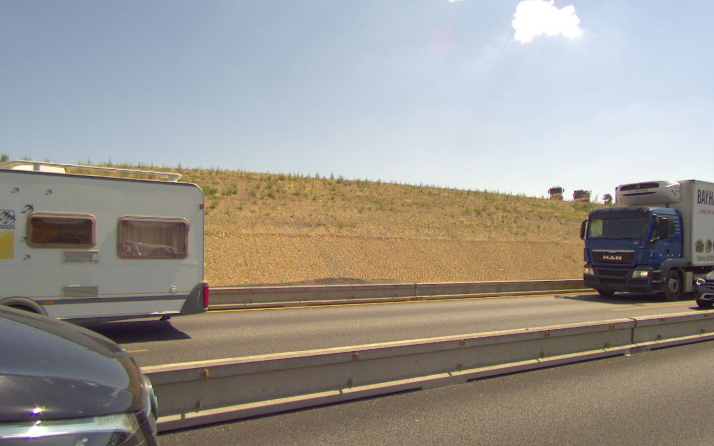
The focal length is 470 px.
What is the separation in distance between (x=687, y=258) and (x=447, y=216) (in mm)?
47612

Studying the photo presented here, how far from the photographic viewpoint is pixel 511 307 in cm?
1202

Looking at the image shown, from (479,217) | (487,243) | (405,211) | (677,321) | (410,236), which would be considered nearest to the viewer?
(677,321)

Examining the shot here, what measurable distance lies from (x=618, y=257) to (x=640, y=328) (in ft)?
32.3

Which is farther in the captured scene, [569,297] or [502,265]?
[502,265]

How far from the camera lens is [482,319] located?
9.87 metres

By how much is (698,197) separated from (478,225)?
4866 centimetres

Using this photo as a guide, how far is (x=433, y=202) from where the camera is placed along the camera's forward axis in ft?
220

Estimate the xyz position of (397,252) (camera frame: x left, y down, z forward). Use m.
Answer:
(-4.00, 2.77, 45.38)

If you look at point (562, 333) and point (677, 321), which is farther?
point (677, 321)

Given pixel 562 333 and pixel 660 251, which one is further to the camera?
pixel 660 251

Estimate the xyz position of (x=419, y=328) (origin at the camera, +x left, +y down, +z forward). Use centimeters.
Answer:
(-117, 189, 871)

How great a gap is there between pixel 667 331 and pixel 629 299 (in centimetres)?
743

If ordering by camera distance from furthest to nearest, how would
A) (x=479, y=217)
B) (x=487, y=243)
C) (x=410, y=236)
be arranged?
(x=479, y=217) > (x=487, y=243) > (x=410, y=236)

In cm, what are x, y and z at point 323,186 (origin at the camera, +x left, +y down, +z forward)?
(412, -449, 5991)

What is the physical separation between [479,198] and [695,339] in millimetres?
68668

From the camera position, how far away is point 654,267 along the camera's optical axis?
51.9 feet

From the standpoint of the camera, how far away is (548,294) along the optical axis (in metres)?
16.1

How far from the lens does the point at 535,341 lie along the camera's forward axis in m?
6.27

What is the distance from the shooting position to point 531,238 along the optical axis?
60530 mm

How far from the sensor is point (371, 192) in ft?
206

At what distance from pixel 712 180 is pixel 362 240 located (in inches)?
1199

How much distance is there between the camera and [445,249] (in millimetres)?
49309
